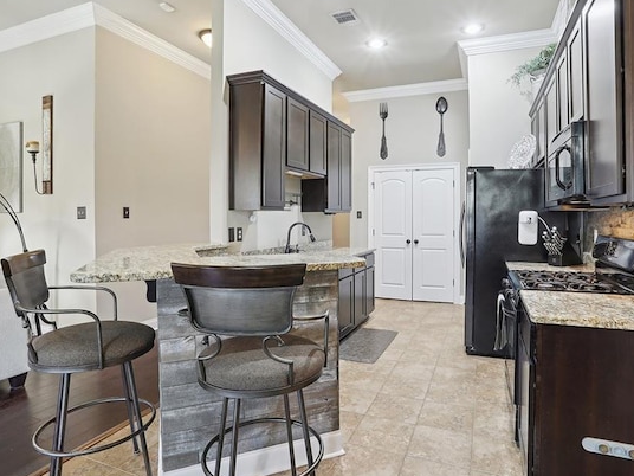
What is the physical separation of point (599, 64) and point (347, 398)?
234 centimetres

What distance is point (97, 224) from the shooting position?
3.93 m

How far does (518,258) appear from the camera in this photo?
132 inches

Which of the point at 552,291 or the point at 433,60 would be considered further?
the point at 433,60

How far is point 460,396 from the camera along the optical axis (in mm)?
2746

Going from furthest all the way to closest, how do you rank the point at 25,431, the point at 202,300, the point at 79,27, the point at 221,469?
the point at 79,27
the point at 25,431
the point at 221,469
the point at 202,300

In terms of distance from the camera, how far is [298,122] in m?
3.68

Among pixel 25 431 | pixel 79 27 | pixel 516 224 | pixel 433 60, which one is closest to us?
pixel 25 431

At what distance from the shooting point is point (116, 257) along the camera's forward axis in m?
1.99

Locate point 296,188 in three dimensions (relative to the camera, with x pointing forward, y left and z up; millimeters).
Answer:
(4375, 216, 529)

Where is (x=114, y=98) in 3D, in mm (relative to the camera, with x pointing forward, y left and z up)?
(4083, 1981, 1363)

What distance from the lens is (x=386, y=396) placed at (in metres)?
2.78

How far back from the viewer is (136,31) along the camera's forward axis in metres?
4.22

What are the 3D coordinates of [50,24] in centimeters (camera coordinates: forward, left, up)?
(414, 262, 210)

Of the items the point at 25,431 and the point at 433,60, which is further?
the point at 433,60

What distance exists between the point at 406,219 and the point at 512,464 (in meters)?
4.28

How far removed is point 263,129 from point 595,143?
7.47ft

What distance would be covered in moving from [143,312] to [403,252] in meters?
3.59

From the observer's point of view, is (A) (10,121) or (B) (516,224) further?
(A) (10,121)

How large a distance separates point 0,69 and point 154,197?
2126mm

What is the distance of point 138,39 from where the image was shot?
4301 millimetres

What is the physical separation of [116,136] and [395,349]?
3.43 metres

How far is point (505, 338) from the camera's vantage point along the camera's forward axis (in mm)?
2556
